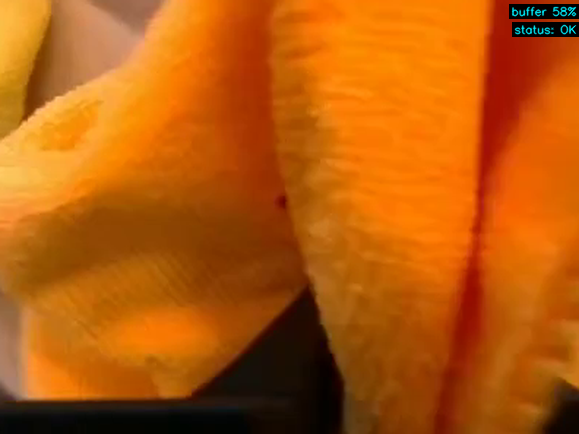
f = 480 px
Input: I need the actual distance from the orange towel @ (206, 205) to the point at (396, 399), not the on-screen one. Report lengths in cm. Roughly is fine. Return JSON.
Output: {"estimate_cm": 5}
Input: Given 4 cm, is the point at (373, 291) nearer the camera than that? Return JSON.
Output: {"estimate": false}
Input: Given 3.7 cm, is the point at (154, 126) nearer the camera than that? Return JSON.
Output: {"estimate": false}
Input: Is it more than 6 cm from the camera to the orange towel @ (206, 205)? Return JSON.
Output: {"estimate": true}
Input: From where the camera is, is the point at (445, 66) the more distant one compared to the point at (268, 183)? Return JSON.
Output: {"estimate": false}
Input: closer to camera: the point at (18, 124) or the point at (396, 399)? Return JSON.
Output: {"estimate": "point at (396, 399)"}
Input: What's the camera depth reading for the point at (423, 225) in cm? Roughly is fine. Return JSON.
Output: {"estimate_cm": 7}
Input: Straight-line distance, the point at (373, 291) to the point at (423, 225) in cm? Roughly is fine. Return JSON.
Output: {"estimate_cm": 1}
